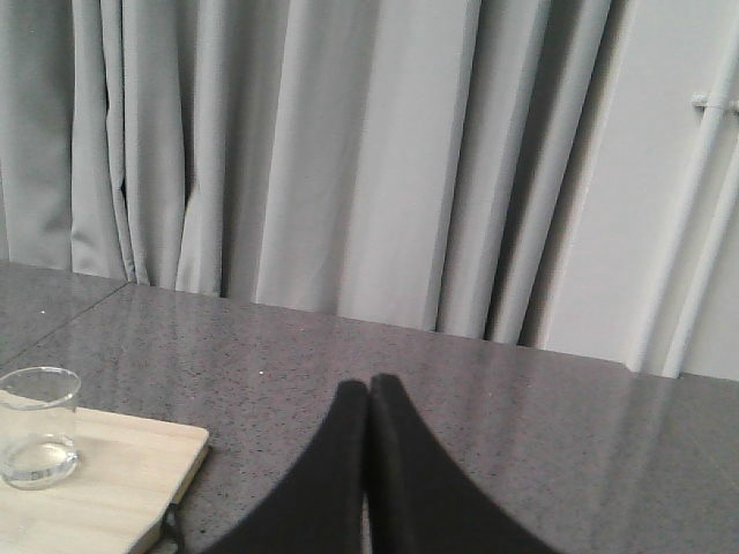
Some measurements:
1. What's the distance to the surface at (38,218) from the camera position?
0.751 m
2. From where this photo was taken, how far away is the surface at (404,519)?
0.067 m
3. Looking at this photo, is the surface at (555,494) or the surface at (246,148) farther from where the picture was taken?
the surface at (246,148)
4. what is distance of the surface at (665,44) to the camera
0.648 m
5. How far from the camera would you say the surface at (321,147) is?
0.717 m
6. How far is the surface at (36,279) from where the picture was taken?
0.724 m
